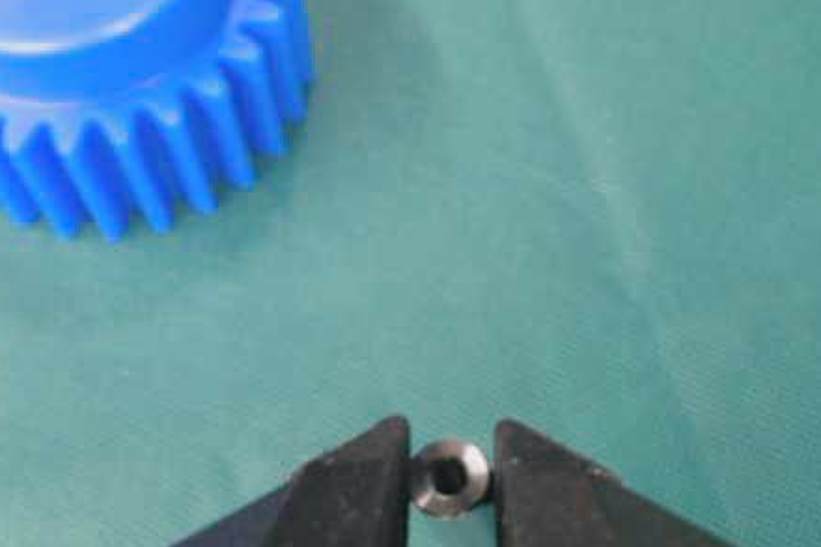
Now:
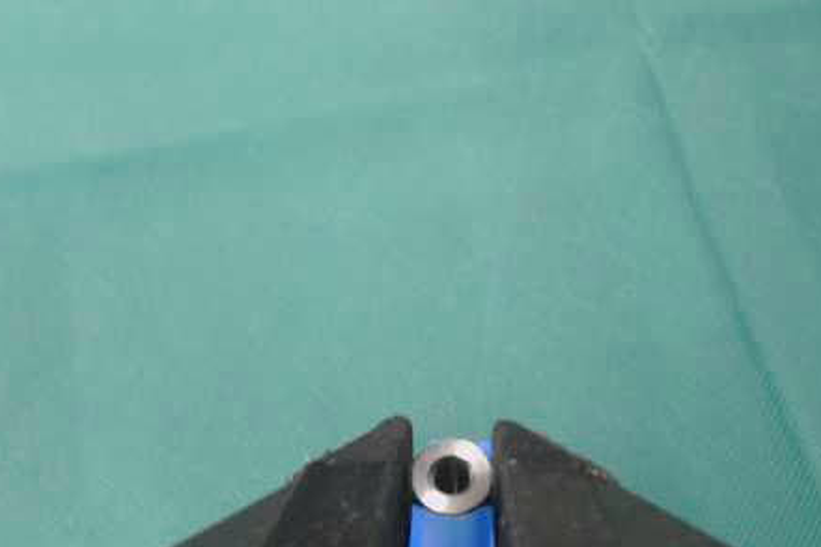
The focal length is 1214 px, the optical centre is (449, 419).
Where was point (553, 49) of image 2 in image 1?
out of view
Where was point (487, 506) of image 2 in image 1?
moved
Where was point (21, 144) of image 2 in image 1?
out of view
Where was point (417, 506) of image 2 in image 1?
moved
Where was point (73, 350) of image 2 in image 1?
out of view
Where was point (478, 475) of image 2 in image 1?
moved
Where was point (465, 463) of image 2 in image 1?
moved
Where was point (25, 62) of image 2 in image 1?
out of view
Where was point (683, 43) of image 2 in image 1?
out of view
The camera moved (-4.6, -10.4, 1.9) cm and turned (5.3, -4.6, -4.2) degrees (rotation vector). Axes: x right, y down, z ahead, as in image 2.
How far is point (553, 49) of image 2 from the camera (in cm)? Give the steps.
In image 1: out of view, so can't triangulate
Depth: about 33.6 cm
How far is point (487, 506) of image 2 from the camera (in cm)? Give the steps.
In image 1: it moved, so can't triangulate
Depth: about 14.4 cm
